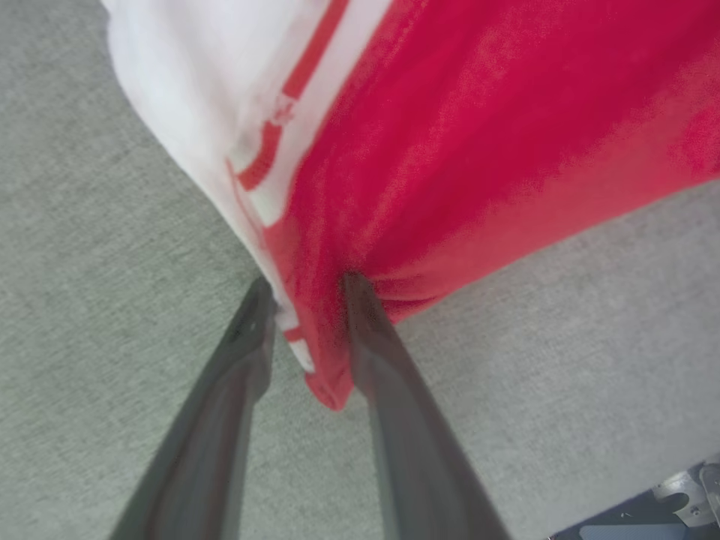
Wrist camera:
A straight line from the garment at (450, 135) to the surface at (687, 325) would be 9 centimeters long.
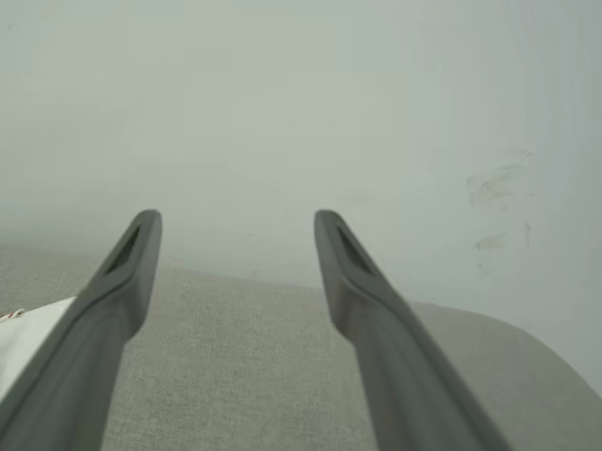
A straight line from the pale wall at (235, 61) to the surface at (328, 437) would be 46 centimeters long.
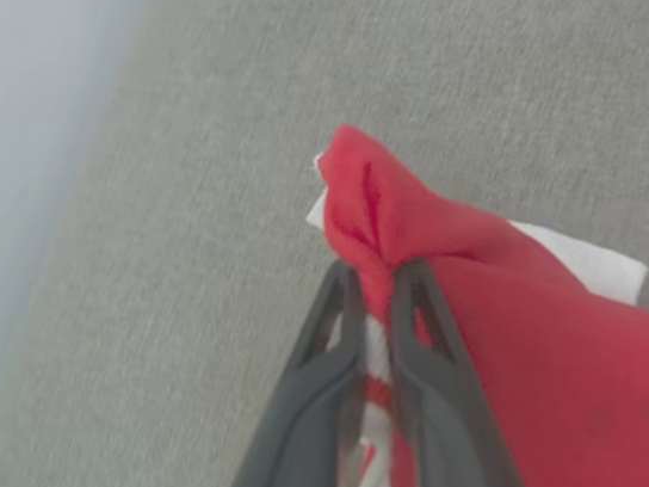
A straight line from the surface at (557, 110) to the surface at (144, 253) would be 22 centimeters long.
